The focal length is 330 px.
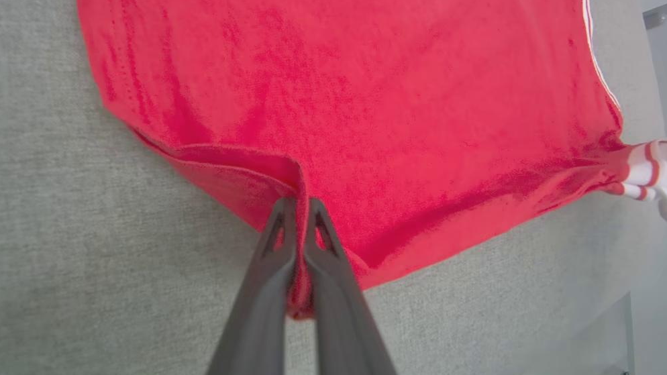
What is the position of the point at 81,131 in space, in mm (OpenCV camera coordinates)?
(-92, -21, 112)

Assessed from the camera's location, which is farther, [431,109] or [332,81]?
[431,109]

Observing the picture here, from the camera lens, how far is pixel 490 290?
22.5cm

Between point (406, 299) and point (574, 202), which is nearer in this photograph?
point (406, 299)

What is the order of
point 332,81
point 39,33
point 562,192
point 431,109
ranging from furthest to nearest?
1. point 562,192
2. point 431,109
3. point 332,81
4. point 39,33

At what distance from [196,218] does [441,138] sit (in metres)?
0.146

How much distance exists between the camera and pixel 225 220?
0.136 meters

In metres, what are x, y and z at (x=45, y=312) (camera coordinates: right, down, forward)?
(-0.102, 0.045, 0.106)

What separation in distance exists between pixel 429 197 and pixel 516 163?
0.285 feet

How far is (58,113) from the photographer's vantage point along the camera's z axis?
108mm

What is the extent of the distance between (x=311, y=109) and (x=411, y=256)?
0.095m

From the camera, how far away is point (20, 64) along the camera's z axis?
0.339 feet

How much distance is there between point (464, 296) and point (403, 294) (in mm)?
50

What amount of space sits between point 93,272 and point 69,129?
53mm

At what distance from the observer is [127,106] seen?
117mm

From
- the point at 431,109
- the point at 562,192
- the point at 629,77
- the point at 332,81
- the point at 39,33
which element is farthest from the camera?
the point at 629,77

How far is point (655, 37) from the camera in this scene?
0.392 m

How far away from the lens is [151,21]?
12.4 cm

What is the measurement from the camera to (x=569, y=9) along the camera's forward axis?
11.22 inches

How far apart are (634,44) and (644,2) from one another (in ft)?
0.271

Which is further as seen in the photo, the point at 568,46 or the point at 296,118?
the point at 568,46

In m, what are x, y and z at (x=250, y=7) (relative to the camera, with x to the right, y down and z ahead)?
(-0.037, -0.082, 0.145)

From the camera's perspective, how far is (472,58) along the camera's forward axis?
0.712 feet
